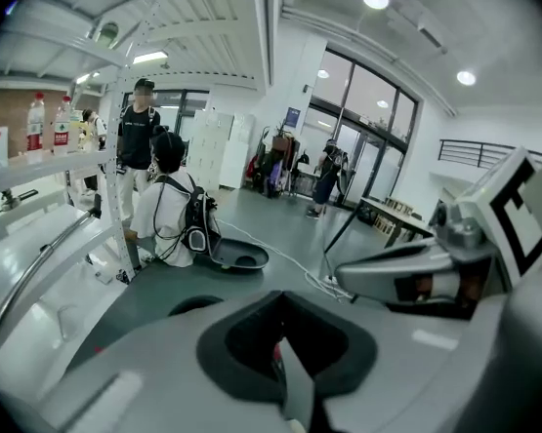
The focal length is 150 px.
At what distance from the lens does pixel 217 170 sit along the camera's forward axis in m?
3.346

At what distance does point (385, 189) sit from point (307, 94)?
3.931 m

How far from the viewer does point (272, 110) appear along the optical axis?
3214mm

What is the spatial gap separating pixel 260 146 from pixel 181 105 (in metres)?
2.963

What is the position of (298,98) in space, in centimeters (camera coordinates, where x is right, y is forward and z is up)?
(65.4, 309.7, 298.0)

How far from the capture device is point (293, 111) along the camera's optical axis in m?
3.217

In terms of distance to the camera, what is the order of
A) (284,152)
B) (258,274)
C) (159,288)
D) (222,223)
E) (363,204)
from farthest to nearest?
(284,152) → (222,223) → (363,204) → (258,274) → (159,288)

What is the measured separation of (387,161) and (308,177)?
128.49 inches

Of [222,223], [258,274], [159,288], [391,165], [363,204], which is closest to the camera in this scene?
[159,288]

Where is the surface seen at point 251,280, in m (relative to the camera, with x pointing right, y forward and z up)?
(-0.145, 1.016, -0.465)

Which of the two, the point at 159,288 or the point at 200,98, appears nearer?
the point at 159,288

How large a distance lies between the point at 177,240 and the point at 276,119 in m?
3.623

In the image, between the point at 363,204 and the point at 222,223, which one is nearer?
the point at 363,204

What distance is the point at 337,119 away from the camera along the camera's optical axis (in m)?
3.540

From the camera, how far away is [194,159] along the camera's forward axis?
128.61 inches

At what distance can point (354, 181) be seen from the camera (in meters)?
4.172

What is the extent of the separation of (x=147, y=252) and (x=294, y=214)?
2295 millimetres

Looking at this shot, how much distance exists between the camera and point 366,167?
4.001 m

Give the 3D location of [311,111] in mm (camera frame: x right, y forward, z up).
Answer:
(1085, 3514, 2946)

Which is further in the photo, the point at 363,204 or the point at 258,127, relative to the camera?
the point at 258,127

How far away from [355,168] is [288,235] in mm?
3671

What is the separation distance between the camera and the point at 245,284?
0.967 meters

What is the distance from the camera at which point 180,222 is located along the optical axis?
818mm
